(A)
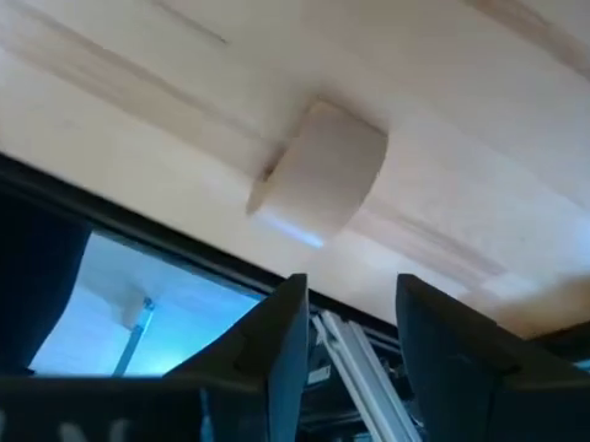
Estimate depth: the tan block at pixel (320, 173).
approximately 147 millimetres

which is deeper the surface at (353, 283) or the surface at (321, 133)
the surface at (353, 283)

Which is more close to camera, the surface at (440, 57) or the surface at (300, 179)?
the surface at (440, 57)

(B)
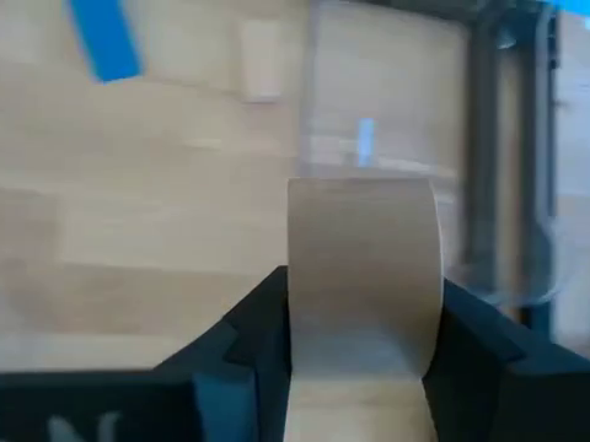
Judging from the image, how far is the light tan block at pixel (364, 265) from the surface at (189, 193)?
approximately 253 millimetres

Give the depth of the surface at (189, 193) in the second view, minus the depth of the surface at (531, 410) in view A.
267 millimetres

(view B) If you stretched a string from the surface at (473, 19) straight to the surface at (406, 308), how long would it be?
approximately 400 millimetres

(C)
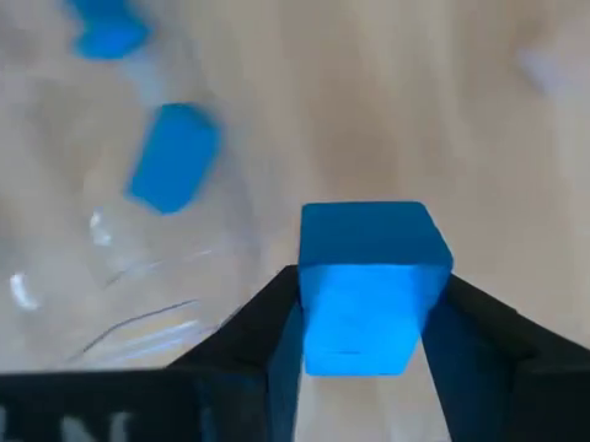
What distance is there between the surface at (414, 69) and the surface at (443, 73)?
approximately 16 millimetres

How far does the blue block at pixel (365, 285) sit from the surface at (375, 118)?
approximately 176 millimetres

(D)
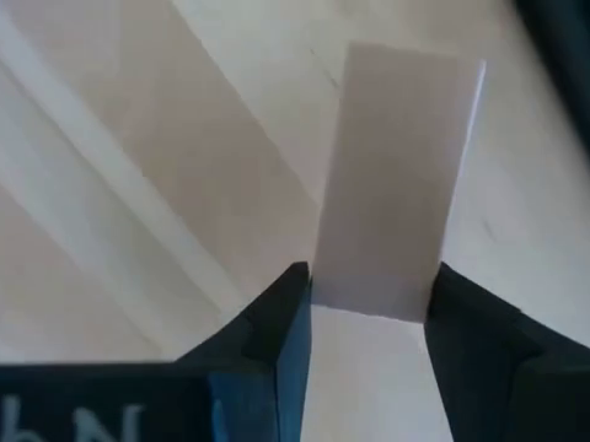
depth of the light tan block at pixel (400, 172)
approximately 87 millimetres

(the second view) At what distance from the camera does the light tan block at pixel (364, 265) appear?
approximately 83 millimetres

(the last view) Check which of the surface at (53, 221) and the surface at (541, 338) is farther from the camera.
the surface at (53, 221)

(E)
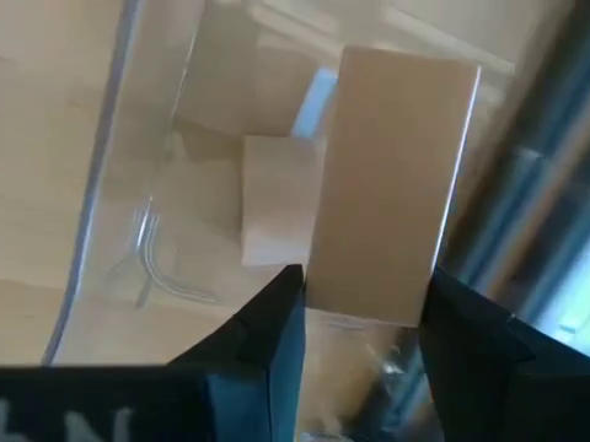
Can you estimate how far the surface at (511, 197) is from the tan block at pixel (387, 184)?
approximately 190 millimetres

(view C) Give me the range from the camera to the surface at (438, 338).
approximately 83 millimetres

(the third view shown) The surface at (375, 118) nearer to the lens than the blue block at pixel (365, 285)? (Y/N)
N

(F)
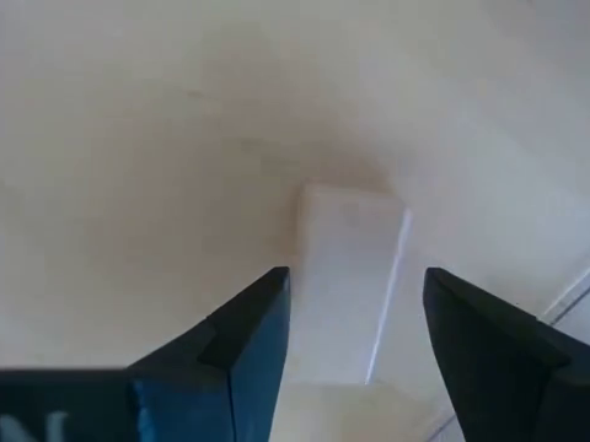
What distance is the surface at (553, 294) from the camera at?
approximately 154 millimetres

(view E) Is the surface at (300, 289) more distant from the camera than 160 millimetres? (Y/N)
N

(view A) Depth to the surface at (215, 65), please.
approximately 146 millimetres

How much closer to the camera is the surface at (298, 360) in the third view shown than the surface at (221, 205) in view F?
38 millimetres

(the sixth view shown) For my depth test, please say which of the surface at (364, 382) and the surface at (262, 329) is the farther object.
the surface at (364, 382)

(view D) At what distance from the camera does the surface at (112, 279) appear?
approximately 165 millimetres

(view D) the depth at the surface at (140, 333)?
approximately 172 millimetres

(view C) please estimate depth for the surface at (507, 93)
approximately 218 millimetres

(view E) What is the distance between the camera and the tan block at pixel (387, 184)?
approximately 85 millimetres

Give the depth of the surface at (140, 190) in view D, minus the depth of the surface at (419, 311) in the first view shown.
69 millimetres

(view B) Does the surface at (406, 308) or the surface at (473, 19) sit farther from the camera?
the surface at (473, 19)

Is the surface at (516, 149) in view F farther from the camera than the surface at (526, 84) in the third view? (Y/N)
N

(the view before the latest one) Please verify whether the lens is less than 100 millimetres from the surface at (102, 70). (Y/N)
N

